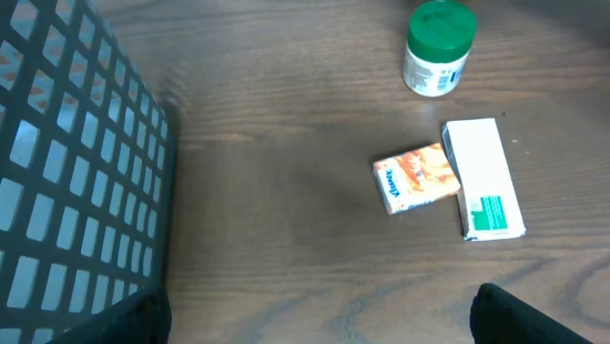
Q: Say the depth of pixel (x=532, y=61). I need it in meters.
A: It's roughly 0.423 m from the lens.
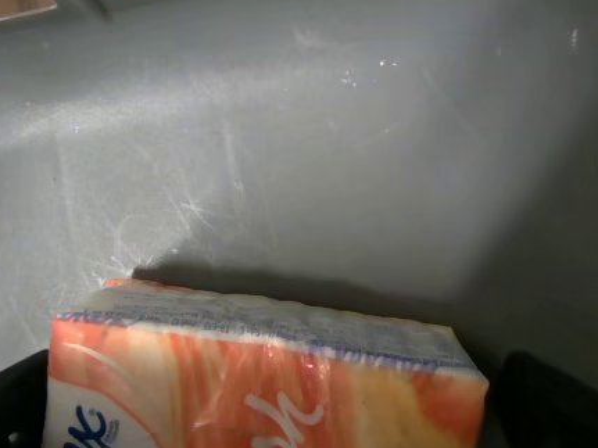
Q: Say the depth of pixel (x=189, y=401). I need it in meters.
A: It's roughly 0.071 m from the lens.
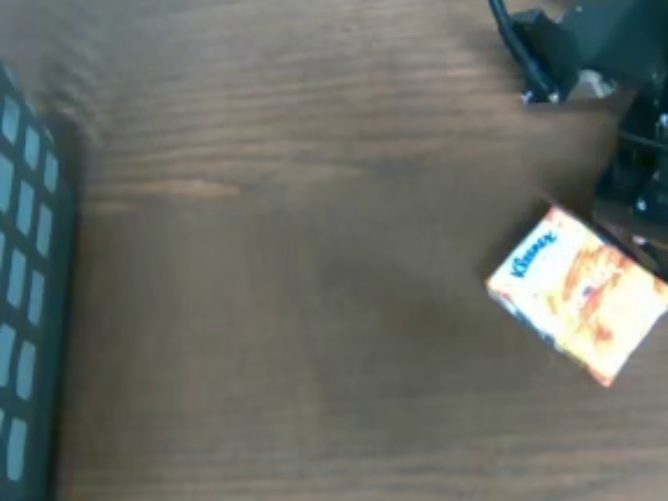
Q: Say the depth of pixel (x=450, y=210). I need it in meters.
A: It's roughly 0.415 m from the lens.
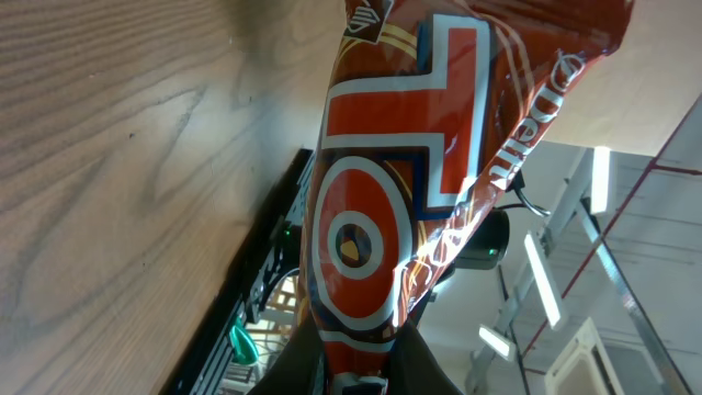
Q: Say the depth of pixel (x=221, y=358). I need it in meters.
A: It's roughly 0.354 m from the lens.
